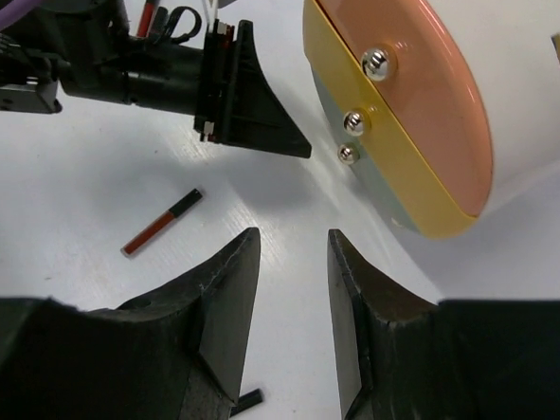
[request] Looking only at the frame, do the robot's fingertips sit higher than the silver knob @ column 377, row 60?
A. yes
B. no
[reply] B
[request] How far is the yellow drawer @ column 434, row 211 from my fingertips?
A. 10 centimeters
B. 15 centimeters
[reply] B
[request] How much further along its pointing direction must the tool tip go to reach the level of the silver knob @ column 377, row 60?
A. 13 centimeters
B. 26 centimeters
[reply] A
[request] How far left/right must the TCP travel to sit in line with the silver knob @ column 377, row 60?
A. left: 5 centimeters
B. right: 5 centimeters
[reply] B
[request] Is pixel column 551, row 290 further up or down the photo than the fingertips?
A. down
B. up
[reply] A
